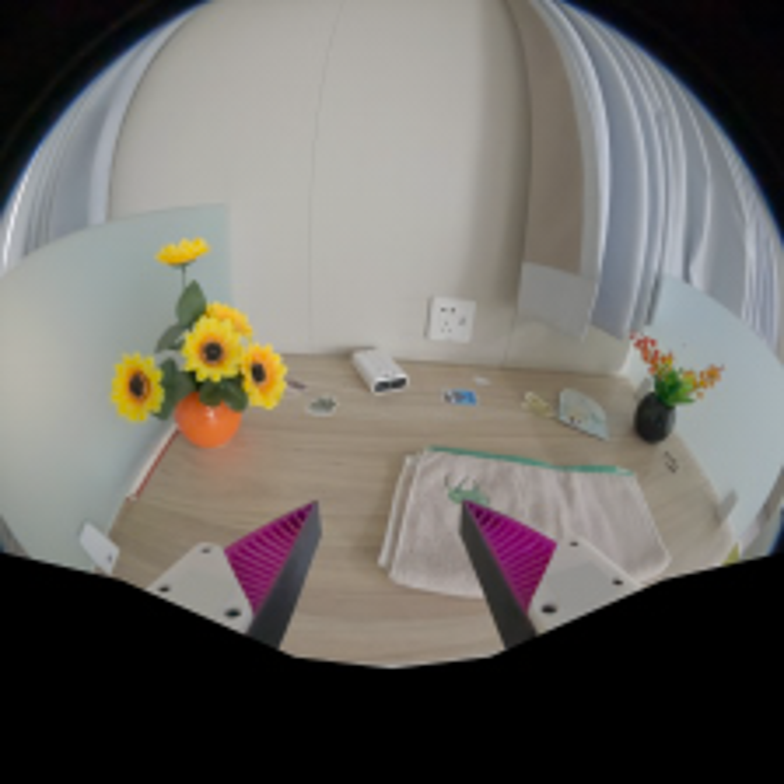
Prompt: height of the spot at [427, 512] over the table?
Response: 2.0 cm

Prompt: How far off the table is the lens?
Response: 29.0 cm

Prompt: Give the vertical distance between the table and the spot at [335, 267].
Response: 18.3 cm

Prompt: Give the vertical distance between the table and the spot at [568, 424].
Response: 0.0 cm

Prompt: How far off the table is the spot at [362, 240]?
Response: 23.7 cm

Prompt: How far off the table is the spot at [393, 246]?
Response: 22.9 cm

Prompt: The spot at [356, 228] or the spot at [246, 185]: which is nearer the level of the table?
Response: the spot at [356, 228]

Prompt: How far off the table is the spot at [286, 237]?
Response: 24.4 cm

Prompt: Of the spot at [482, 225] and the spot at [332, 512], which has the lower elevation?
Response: the spot at [332, 512]

